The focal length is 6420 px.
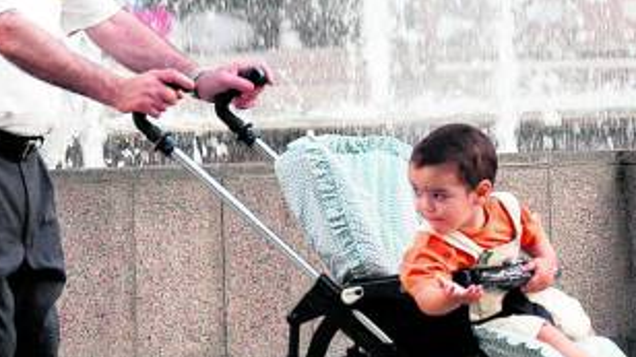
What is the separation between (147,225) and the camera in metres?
17.3

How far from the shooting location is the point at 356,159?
13492 mm

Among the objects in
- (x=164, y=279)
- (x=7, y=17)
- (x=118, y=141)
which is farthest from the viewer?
(x=118, y=141)

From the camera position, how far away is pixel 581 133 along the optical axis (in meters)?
29.6

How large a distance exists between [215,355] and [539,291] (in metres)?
4.21

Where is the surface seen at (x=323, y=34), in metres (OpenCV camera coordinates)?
(0.05, -1.31, 58.19)

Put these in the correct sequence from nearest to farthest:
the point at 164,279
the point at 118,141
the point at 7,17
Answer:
1. the point at 7,17
2. the point at 164,279
3. the point at 118,141

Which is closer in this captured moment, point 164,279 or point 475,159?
point 475,159

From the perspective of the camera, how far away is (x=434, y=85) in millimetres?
43719

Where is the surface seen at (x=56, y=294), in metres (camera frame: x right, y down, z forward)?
(-0.56, 0.25, 13.85)

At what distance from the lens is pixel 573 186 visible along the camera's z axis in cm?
1794

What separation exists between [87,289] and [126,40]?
11.2ft

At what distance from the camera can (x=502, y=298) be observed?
1305 cm

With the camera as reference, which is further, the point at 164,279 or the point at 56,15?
the point at 164,279

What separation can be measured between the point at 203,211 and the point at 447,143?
4.34 meters

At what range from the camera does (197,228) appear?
680 inches

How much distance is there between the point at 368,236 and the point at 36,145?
84 centimetres

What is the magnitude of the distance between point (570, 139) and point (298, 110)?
37.6ft

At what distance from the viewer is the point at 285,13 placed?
2375 inches

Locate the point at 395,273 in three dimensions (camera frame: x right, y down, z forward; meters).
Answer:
(0.16, 0.20, 13.39)

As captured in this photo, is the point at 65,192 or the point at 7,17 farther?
the point at 65,192

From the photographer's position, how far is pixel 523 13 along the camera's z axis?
175 ft

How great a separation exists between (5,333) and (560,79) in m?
30.9
